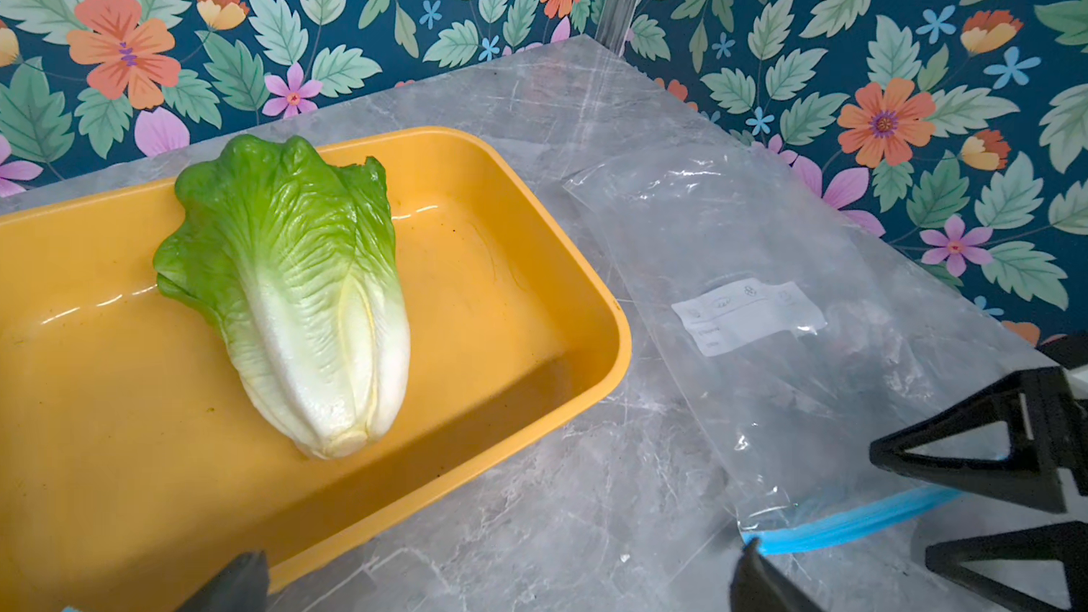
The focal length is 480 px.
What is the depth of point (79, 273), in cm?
31.1
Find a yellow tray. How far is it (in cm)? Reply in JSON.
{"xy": [77, 466], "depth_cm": 26.8}
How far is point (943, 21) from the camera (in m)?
0.45
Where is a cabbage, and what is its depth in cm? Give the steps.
Pixel: (278, 256)
Edges: (257, 138), (304, 450)
Apparent span = √((304 - 257)² + (450 - 138)²) = 316 px
True span ≈ 17.3 cm
Depth = focal length · true span / apparent span = 480 · 17.3 / 316 = 26.3 cm
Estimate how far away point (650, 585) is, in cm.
27.9
